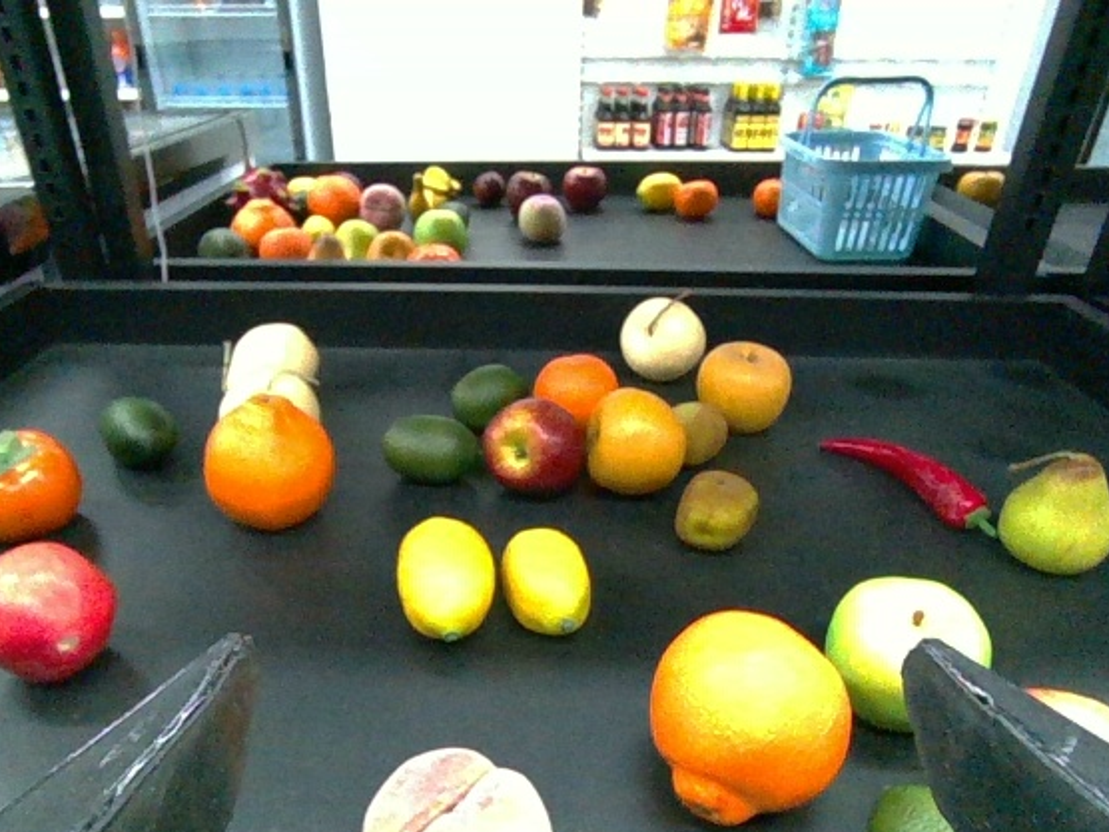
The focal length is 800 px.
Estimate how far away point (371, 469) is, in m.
0.713
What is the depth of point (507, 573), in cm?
54.0
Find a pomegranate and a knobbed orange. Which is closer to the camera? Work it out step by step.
Pomegranate: pixel (40, 609), depth ≈ 45.1 cm
Knobbed orange: pixel (748, 711), depth ≈ 36.7 cm
Comparison: 36.7 < 45.1
Answer: knobbed orange
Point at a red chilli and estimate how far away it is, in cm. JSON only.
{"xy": [912, 481], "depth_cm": 68.2}
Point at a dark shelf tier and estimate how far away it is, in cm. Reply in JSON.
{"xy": [312, 601], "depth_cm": 55.9}
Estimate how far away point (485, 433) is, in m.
0.679
